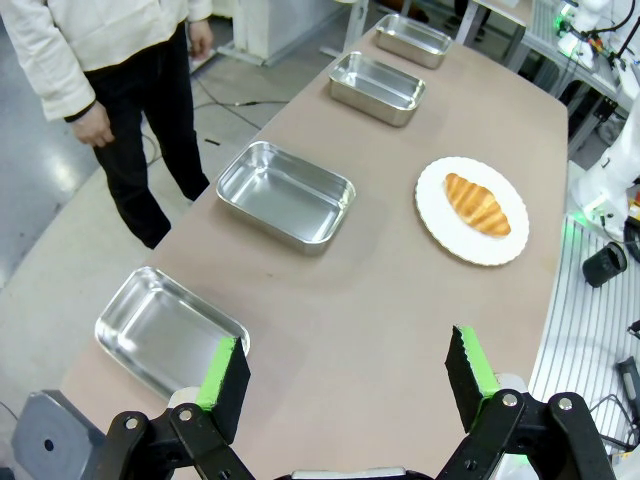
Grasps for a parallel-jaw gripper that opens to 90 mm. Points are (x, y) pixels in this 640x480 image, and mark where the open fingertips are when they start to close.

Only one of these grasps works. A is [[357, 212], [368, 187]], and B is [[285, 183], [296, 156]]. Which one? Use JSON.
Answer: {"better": "B", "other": "slips"}

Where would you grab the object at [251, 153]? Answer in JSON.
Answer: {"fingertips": [[327, 219], [349, 231]]}

